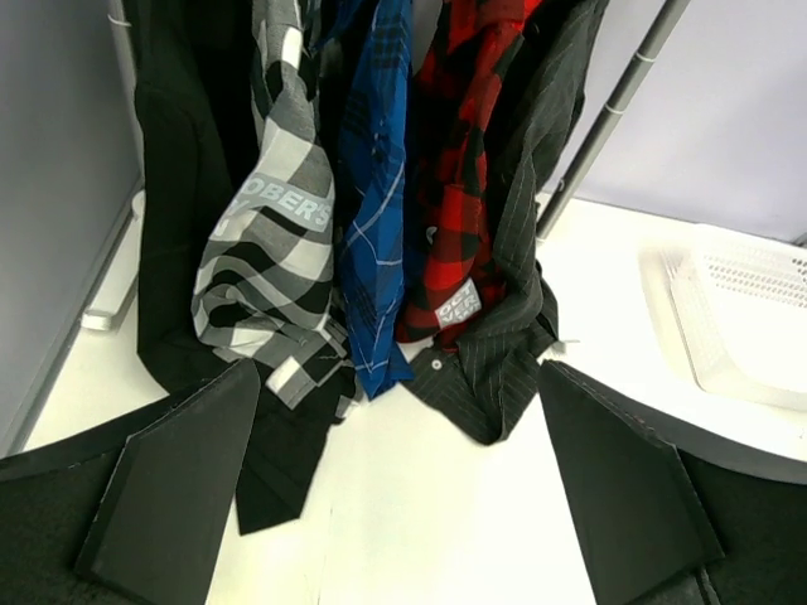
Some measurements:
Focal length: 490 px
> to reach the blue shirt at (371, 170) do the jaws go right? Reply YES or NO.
NO.
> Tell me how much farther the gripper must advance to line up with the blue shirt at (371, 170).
22.8 cm.
